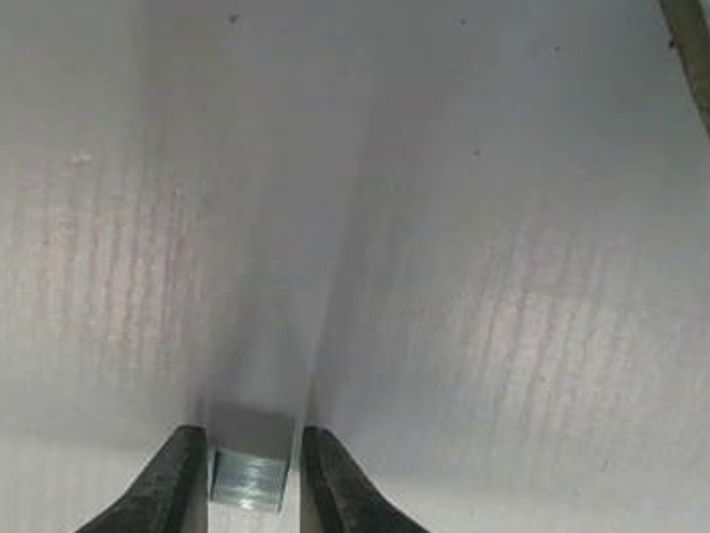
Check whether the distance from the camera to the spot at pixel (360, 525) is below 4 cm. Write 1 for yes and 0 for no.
0

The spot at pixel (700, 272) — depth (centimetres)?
13.7 cm

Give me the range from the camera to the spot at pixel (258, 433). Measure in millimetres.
148 mm

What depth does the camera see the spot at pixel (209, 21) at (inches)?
4.9 in

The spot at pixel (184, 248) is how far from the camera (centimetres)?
13.6 cm

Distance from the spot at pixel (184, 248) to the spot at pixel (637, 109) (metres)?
0.068 m

